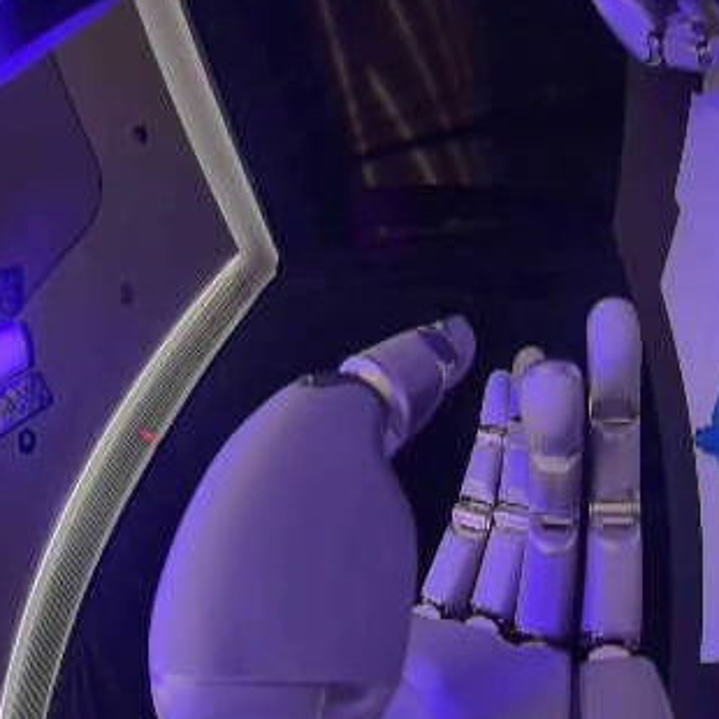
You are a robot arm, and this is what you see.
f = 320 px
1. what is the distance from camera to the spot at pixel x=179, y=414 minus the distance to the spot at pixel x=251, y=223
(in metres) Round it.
approximately -0.2 meters
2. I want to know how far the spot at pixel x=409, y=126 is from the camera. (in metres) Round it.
approximately 1.3 meters
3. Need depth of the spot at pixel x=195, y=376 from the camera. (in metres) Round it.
approximately 1.3 meters
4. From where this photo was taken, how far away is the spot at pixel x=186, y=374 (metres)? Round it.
approximately 1.3 meters
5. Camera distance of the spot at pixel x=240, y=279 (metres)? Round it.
approximately 1.5 meters
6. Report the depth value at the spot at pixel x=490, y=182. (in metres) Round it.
approximately 1.2 meters
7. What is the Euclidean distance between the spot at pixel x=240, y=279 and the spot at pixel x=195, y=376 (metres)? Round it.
approximately 0.4 meters
